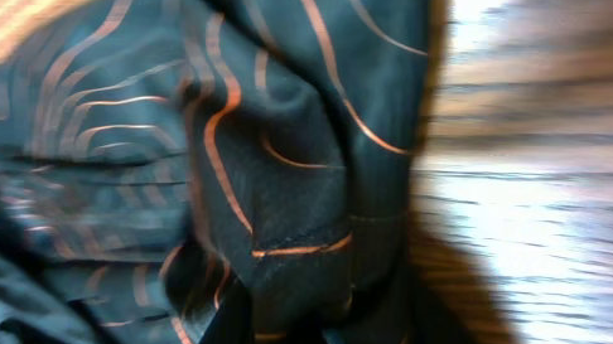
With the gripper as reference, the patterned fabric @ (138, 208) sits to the left.
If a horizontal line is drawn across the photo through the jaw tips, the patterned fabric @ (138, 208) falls above it.
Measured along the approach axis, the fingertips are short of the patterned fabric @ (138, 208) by 0.069m.
